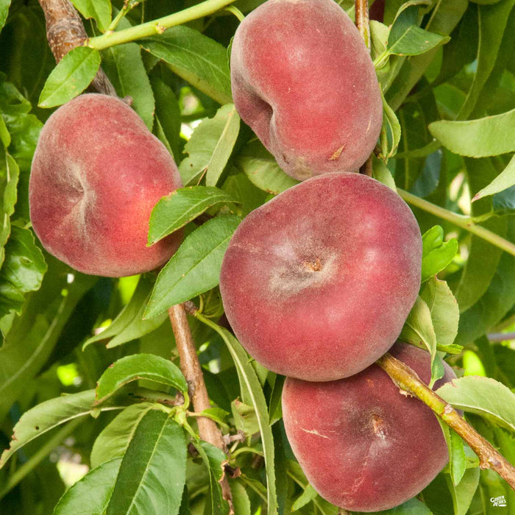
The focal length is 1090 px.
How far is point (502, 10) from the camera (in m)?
0.47
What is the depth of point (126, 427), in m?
0.43
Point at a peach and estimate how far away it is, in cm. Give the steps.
Location: (323, 276)
Opposite edges: (257, 359), (392, 191)
Apparent span = √((392 - 257)² + (359 - 191)²) = 216 px
Actual span ≈ 6.8 cm
Distance from the camera = focal length · actual span / apparent span = 1090 · 6.8 / 216 = 34.3 cm
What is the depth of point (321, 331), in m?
0.34
